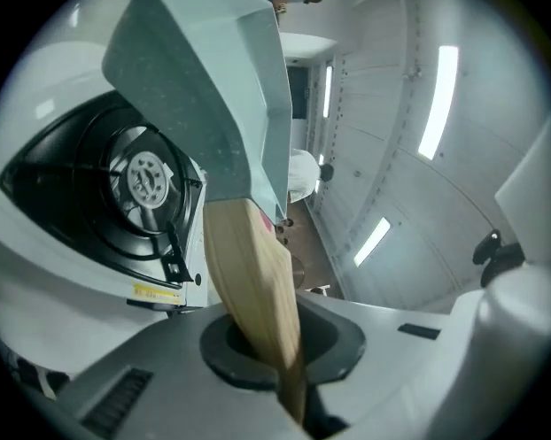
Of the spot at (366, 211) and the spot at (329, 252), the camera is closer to the spot at (366, 211).
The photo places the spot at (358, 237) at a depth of 270 cm.
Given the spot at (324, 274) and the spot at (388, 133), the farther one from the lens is the spot at (324, 274).
